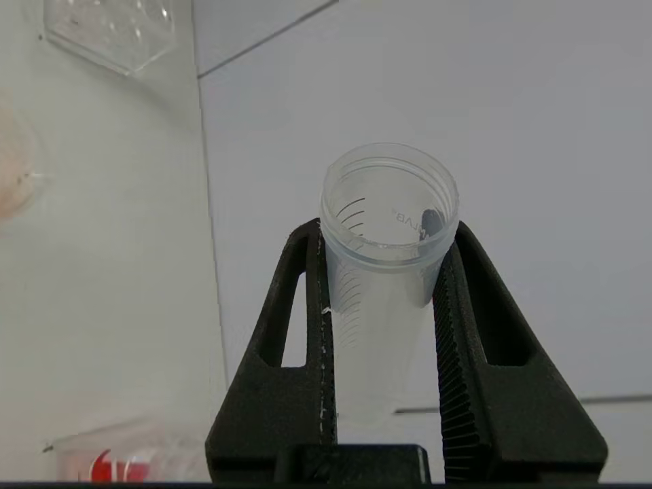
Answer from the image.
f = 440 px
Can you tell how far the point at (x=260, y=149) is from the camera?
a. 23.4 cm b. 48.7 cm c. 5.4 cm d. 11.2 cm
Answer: b
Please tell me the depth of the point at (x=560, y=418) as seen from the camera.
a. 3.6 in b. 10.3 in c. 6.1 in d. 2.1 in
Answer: a
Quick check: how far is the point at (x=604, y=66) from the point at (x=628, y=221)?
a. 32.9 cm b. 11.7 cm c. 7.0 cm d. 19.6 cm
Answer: b
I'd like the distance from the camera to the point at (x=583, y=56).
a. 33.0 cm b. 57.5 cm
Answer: a
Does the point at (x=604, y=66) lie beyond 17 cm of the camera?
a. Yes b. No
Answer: a
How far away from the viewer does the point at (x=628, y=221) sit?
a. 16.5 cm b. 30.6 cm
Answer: b
